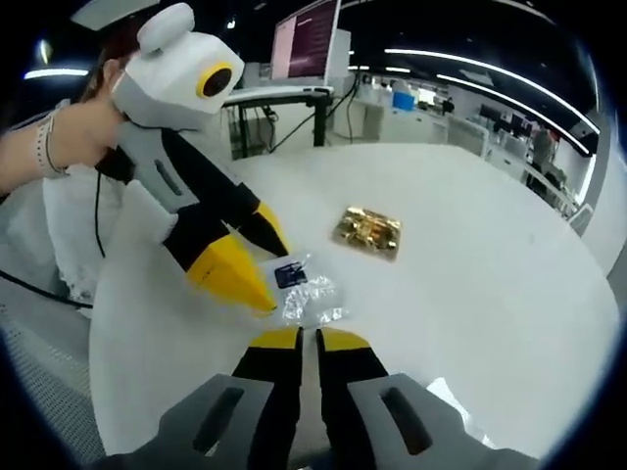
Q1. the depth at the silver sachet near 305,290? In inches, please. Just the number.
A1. 5.9

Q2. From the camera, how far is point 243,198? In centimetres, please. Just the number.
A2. 15.2

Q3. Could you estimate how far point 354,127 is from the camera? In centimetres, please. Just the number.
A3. 313.4

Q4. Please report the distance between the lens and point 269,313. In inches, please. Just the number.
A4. 5.2

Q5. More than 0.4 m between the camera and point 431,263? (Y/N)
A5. N

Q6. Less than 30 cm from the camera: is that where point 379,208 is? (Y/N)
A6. Y

